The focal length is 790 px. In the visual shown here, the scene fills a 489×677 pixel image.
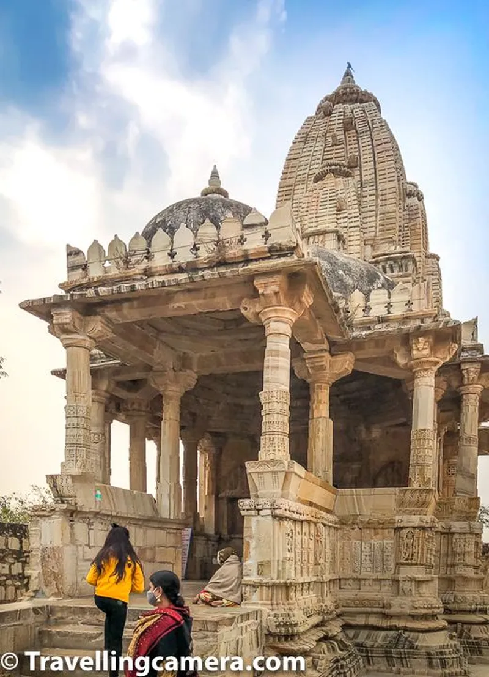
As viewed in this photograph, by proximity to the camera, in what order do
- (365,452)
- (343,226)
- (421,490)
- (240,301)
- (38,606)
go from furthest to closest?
(343,226) > (365,452) > (421,490) > (240,301) > (38,606)

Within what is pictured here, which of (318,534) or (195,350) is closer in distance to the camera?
(318,534)

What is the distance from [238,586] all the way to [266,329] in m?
3.39

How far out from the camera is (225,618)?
8.55 m

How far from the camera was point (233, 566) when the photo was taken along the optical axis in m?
10.3

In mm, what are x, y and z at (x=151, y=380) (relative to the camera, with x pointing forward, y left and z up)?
(14812, 1745, -790)

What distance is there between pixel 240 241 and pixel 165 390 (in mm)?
4483

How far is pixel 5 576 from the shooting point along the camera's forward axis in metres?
12.0

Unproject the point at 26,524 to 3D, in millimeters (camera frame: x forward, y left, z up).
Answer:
(12367, 3406, -2904)

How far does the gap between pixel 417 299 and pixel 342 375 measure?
198cm

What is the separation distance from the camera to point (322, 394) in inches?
539

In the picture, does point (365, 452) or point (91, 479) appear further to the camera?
point (365, 452)

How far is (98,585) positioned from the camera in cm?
729

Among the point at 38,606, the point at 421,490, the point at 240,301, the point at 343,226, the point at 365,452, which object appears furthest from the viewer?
the point at 343,226

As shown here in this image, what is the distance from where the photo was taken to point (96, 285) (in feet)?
39.0

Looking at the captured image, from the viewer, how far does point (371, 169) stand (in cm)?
2556

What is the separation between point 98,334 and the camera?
39.0 ft

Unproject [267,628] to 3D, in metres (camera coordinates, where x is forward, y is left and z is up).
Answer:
(9.55, -0.28, -3.51)

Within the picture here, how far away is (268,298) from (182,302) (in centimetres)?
144

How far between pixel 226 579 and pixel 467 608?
6468 millimetres

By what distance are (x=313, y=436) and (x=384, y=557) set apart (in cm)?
232

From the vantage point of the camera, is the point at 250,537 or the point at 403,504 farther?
the point at 403,504

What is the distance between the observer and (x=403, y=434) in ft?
62.8
